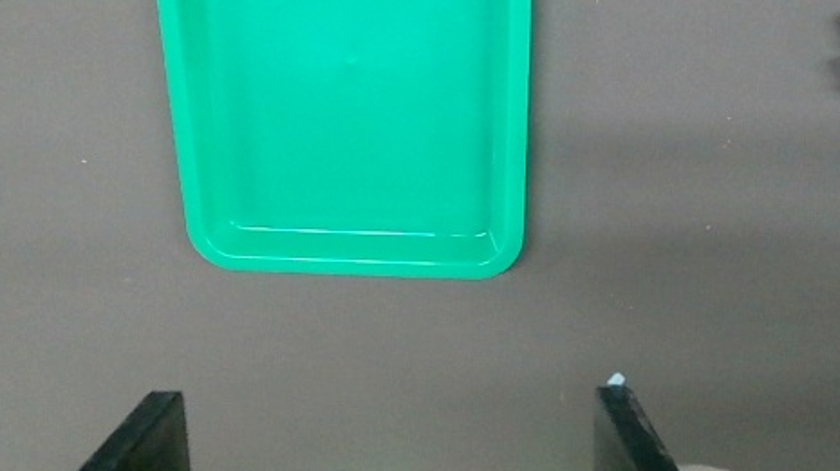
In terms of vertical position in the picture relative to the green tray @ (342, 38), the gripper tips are further down.
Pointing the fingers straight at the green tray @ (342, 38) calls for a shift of 6.1 centimetres to the left and 12.9 centimetres up.
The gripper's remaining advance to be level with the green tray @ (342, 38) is 36.8 centimetres.
